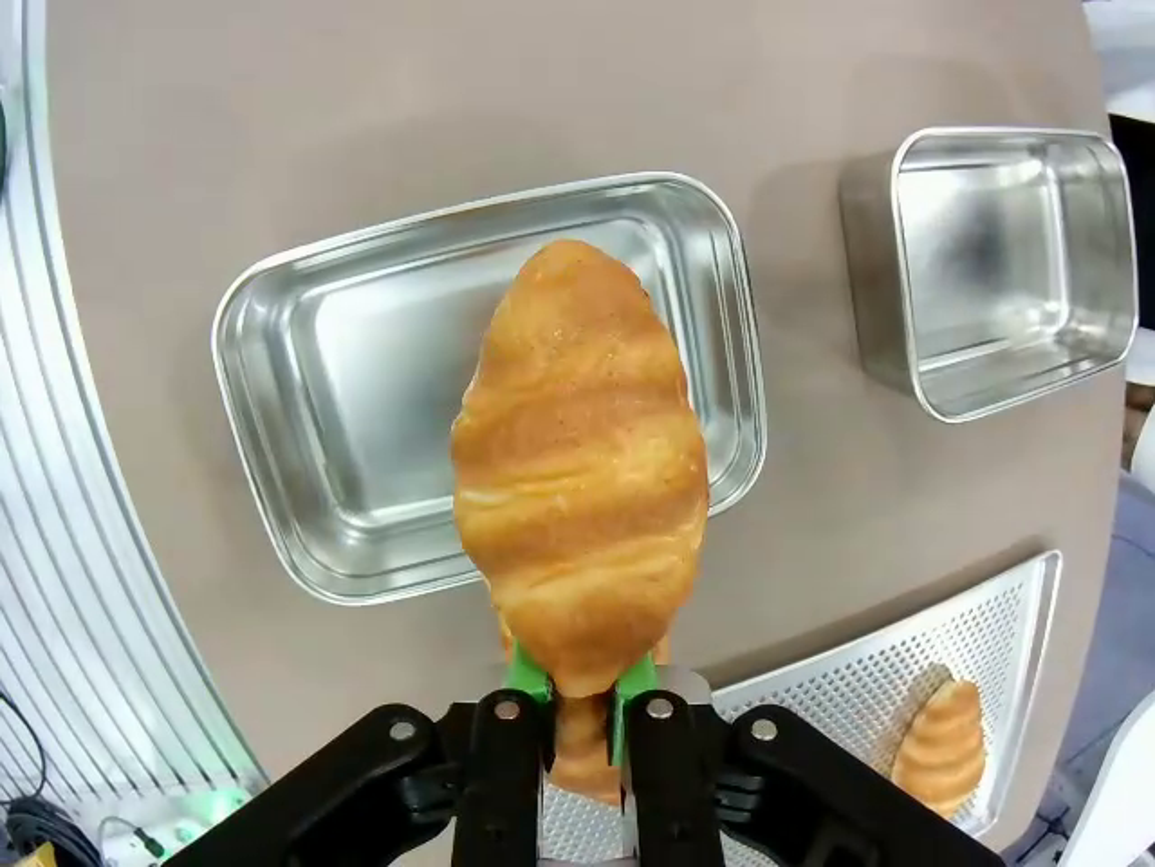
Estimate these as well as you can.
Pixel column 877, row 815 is 219 millimetres above the table.
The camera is 270 millimetres above the table.
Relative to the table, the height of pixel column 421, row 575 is 53 millimetres.
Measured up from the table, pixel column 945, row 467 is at 0 millimetres.
